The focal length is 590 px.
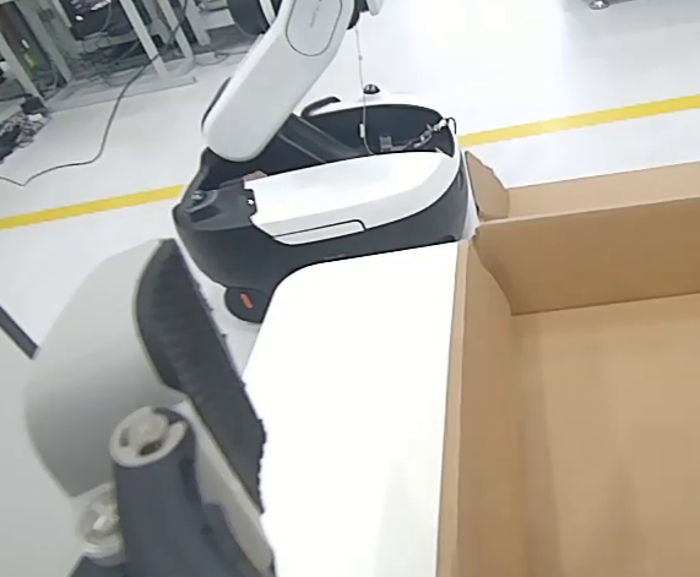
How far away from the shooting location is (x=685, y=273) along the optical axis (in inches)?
13.14

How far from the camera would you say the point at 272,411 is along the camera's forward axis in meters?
0.398

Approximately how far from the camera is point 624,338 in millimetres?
332

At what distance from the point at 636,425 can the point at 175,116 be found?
118.54 inches

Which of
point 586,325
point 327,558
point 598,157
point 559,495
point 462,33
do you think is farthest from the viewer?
point 462,33

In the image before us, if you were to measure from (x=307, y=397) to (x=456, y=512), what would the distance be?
190mm

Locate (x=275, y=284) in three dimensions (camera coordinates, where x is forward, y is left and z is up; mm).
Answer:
(1456, 171, 9)

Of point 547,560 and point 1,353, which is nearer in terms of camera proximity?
point 547,560

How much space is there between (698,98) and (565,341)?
1926 mm

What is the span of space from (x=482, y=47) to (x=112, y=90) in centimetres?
213.8

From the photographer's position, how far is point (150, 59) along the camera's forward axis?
3774 millimetres

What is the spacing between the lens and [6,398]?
562 mm

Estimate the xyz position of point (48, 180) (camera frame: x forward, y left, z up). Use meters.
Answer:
(2.895, 1.323, 0.483)

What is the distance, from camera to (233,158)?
1.480 m

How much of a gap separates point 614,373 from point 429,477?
12.1 cm

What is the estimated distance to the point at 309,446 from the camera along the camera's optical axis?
36.8 centimetres

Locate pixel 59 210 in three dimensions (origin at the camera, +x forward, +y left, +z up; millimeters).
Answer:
(2635, 1159, 320)

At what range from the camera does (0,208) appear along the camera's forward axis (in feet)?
9.223

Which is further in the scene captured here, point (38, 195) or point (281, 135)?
point (38, 195)

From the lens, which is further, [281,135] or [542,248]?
[281,135]

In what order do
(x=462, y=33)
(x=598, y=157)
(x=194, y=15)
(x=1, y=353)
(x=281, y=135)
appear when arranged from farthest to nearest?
(x=194, y=15) → (x=462, y=33) → (x=598, y=157) → (x=281, y=135) → (x=1, y=353)

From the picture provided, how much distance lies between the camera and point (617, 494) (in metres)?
0.265

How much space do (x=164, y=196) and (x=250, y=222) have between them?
1187 mm
